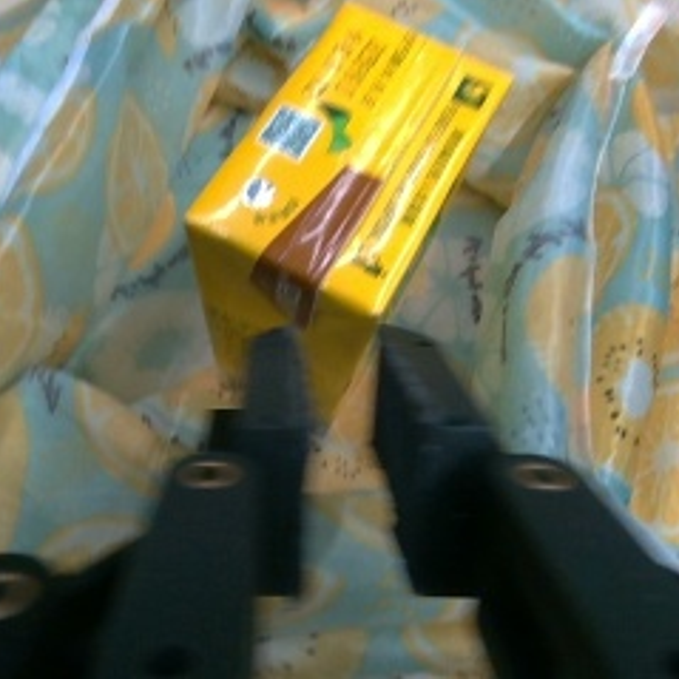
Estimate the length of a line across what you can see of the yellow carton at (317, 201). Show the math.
Physical span ~ 4.0 cm
Endpoints: (231, 155), (416, 254)
Apparent span = sqrt((416 - 231)**2 + (254 - 155)**2) = 210 px
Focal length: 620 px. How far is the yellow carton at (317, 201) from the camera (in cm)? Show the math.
Depth = focal length * physical span / apparent span = 620 * 4.0 / 210 = 11.8 cm
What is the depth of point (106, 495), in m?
0.117
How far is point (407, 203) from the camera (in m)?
0.114
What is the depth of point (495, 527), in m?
0.069
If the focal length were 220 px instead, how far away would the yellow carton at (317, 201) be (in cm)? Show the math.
Depth = focal length * physical span / apparent span = 220 * 4.0 / 210 = 4.2 cm
